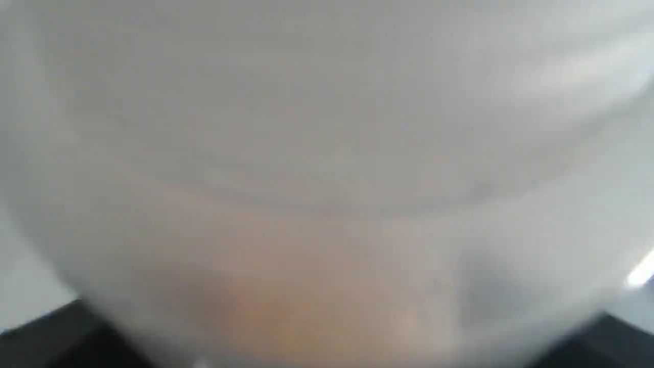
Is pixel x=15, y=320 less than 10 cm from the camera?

no

